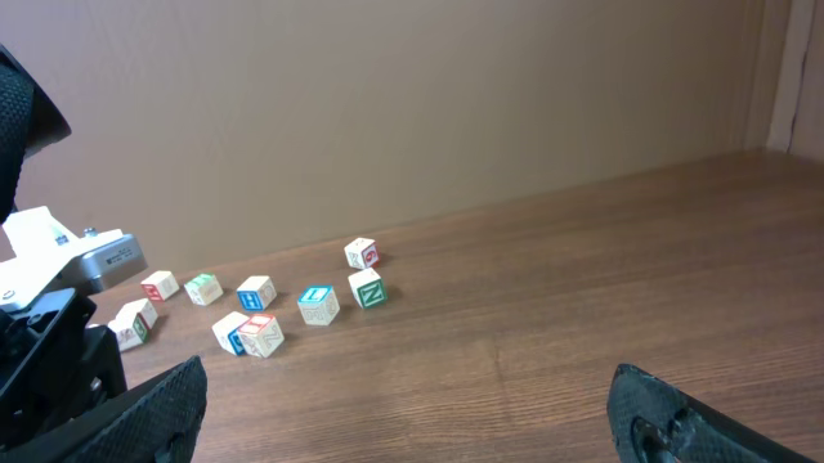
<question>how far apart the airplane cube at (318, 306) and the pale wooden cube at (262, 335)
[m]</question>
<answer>roughly 0.061 meters</answer>
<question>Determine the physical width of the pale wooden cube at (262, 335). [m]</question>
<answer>roughly 0.038 meters</answer>
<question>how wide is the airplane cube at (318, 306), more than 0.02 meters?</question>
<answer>yes</answer>
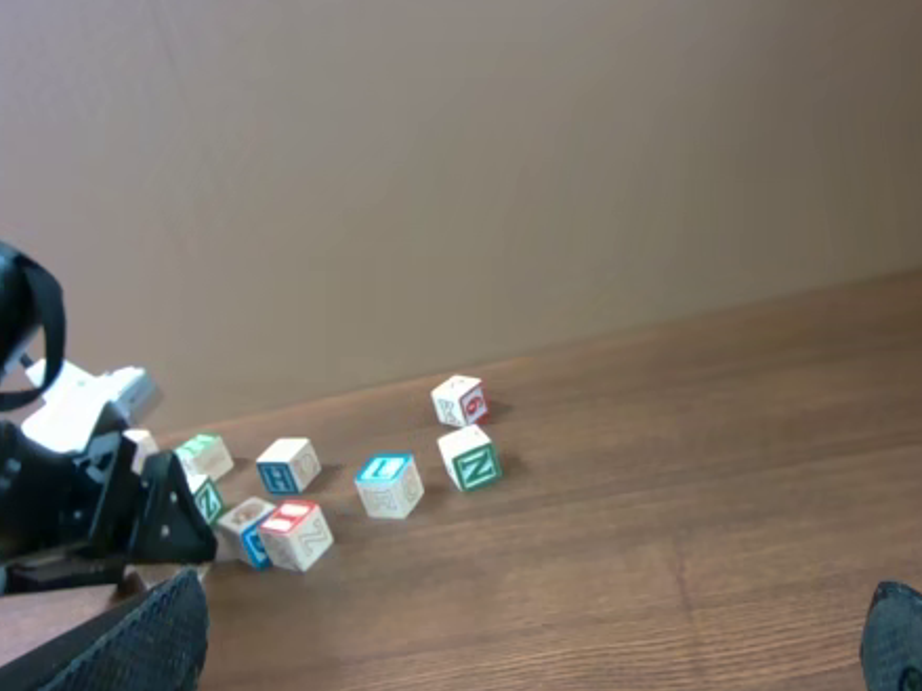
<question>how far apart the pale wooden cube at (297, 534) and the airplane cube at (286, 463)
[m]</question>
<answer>roughly 0.090 meters</answer>
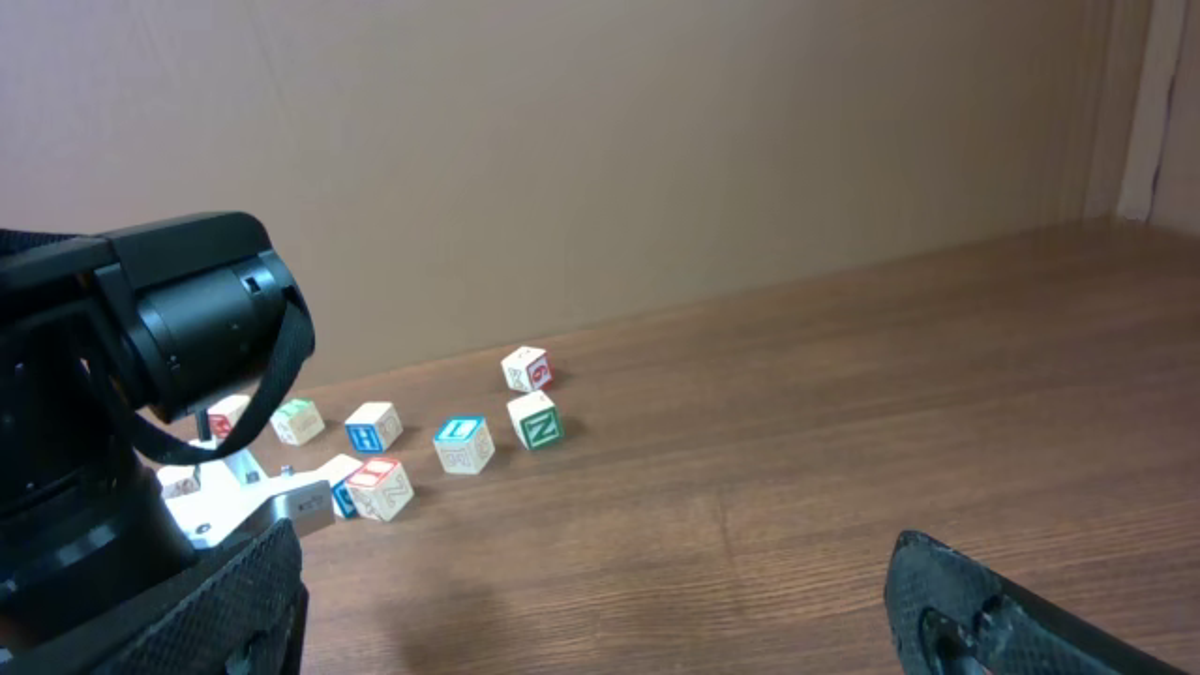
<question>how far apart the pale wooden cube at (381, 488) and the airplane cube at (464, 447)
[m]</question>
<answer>roughly 0.061 meters</answer>
